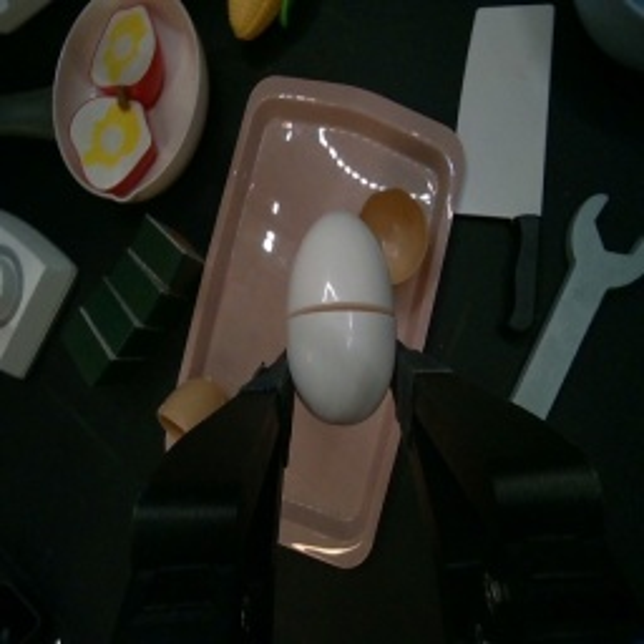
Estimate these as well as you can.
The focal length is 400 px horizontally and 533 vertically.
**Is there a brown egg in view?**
Yes

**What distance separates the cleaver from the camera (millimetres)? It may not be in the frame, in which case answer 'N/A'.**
235 millimeters

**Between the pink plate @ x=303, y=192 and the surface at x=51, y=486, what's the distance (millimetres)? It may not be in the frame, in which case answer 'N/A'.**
246 millimeters

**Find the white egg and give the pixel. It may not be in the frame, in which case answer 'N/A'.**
x=340, y=308

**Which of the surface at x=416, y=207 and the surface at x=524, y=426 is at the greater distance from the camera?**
The surface at x=416, y=207

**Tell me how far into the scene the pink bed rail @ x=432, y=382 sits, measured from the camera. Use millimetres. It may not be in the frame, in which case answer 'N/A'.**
N/A

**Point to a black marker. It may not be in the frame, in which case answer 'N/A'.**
N/A

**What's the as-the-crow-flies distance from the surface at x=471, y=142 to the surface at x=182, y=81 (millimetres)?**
202 millimeters

